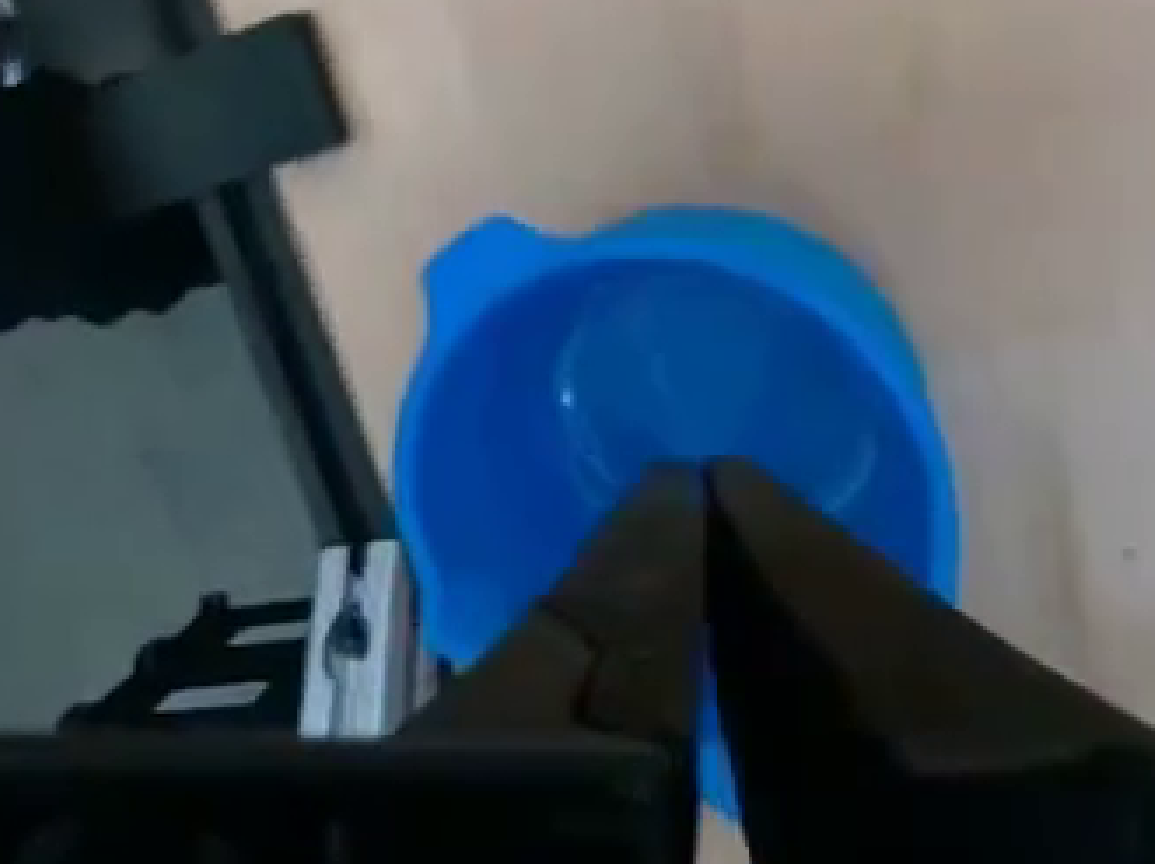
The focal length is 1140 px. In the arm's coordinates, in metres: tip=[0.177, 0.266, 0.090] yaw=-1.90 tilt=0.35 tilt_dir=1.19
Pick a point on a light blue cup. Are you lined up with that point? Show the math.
Light blue cup: pixel (691, 337)
Spot straight below the gripper: (829, 249)
Gap right in the image ≈ -0.022 m
Gap up in the image ≈ -0.018 m
Image right, in the arm's axes = (cos(yaw), sin(yaw)) = (cos(-1.90), sin(-1.90)) = (-0.323, -0.946)
Image up, in the arm's axes = (-sin(yaw), cos(yaw)) = (0.946, -0.323)
Move = gap right × image right + gap up × image up = -0.022 × (-0.323, -0.946) + (-0.018) × (0.946, -0.323) = (-0.010, 0.027) m
New position = tip + move = (0.177, 0.266) + (-0.010, 0.027) = (0.167, 0.293) m
Distance to move = √((-0.010)² + 0.027²) = 0.029 m
Lined up (within 0.02 m)? 0.029 ≥ 0.02, so no
